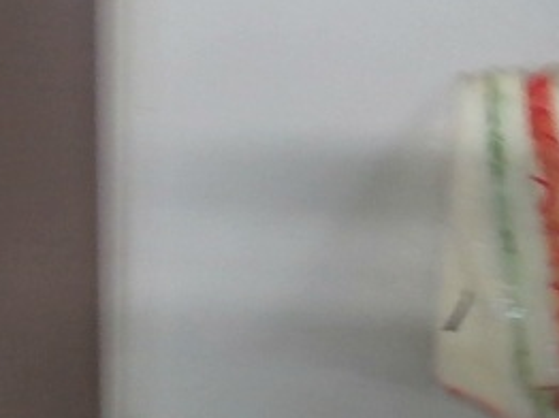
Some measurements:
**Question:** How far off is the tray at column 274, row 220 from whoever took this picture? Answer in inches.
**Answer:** 14.8 inches.

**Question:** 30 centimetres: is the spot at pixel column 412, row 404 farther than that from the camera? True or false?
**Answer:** True.

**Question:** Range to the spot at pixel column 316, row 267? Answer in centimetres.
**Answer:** 37.8 centimetres.

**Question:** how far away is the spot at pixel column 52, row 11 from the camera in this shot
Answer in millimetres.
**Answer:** 362 millimetres.

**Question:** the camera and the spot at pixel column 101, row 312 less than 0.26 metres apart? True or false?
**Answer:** False.

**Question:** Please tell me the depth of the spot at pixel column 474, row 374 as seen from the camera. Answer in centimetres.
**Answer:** 35.5 centimetres.

